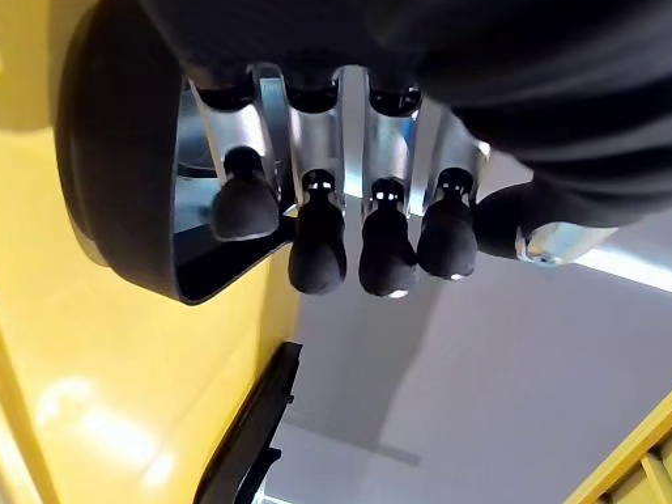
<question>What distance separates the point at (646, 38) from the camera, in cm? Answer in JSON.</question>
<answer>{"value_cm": 4.5}</answer>
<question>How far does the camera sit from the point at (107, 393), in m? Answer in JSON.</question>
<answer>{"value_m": 0.241}</answer>
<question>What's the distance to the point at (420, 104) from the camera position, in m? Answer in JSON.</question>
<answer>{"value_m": 0.109}</answer>
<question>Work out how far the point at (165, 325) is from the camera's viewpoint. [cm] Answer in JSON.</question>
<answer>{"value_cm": 28.0}</answer>
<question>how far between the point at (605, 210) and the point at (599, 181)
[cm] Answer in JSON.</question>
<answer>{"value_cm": 1.6}</answer>
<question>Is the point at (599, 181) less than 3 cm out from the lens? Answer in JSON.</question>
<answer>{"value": false}</answer>
